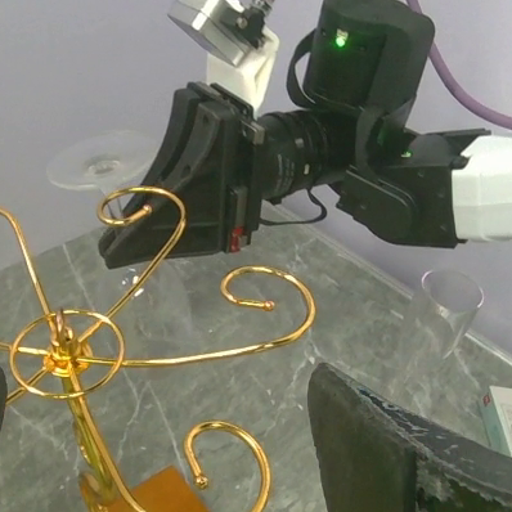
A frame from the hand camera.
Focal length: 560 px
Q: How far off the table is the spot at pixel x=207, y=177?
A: 34.3 centimetres
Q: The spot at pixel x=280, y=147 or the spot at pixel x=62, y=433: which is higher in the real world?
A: the spot at pixel x=280, y=147
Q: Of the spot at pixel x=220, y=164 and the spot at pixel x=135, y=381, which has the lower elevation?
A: the spot at pixel x=135, y=381
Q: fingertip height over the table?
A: 41.5 centimetres
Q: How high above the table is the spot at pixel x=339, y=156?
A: 33.8 centimetres
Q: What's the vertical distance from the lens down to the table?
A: 53.2 centimetres
